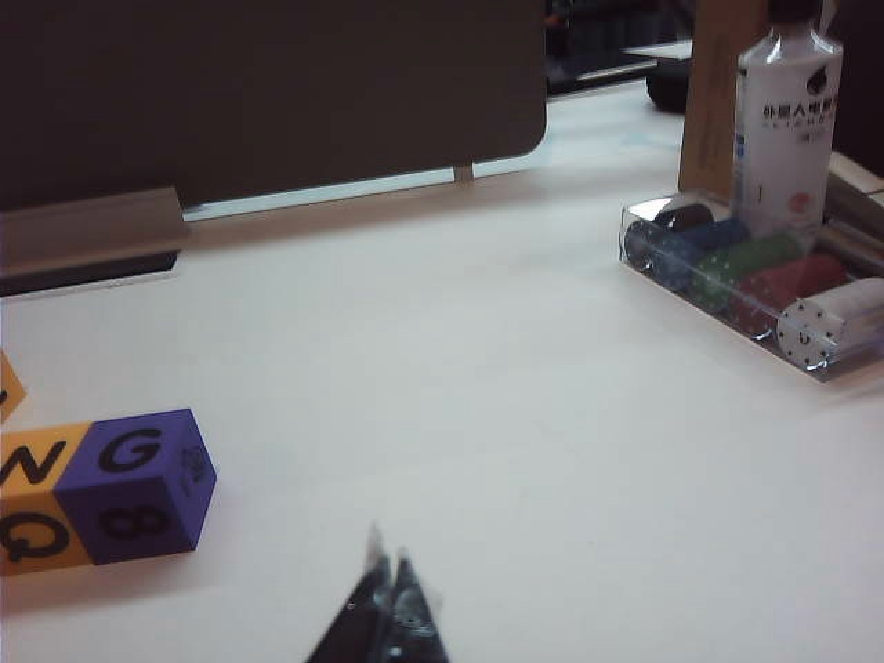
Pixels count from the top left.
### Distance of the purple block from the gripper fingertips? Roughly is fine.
0.24m.

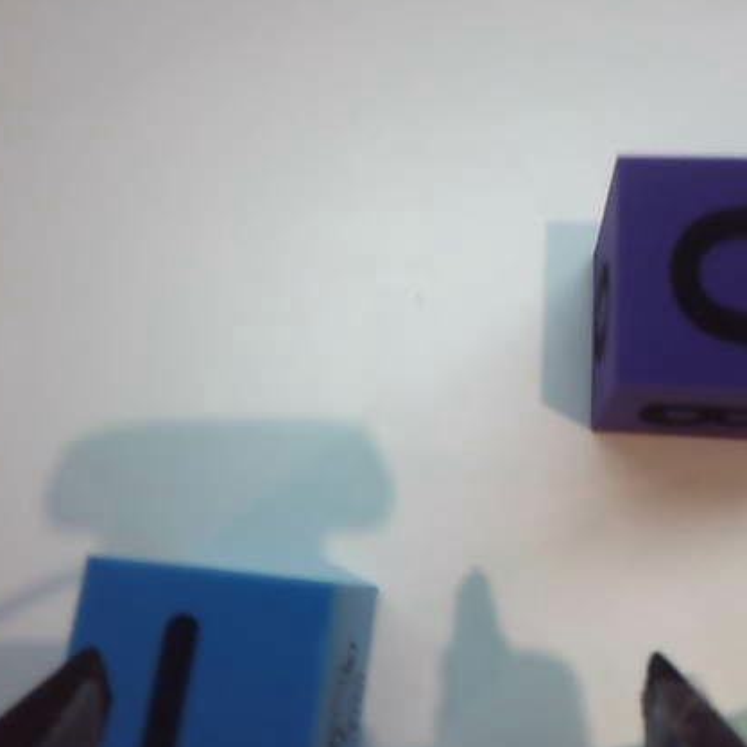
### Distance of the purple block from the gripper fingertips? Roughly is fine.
0.11m.

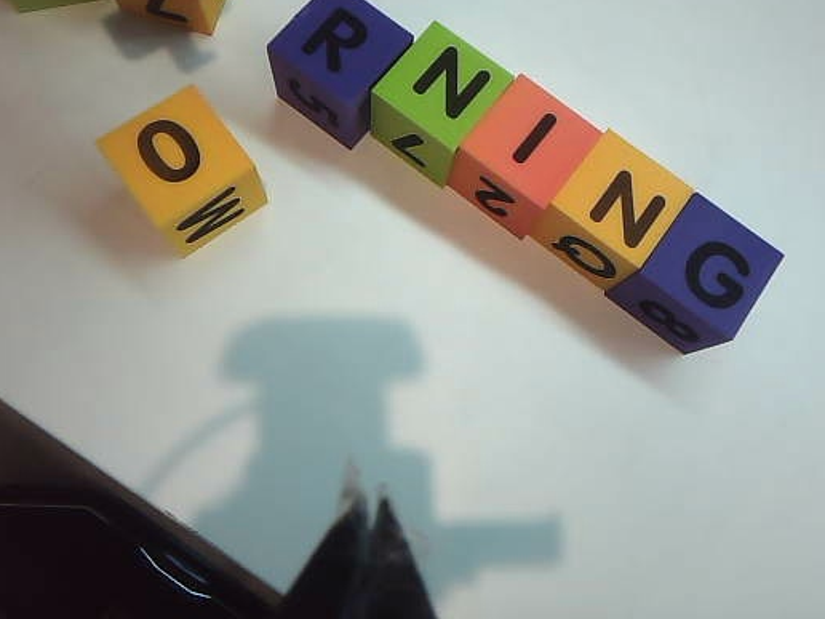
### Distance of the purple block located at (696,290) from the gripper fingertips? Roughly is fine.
0.25m.

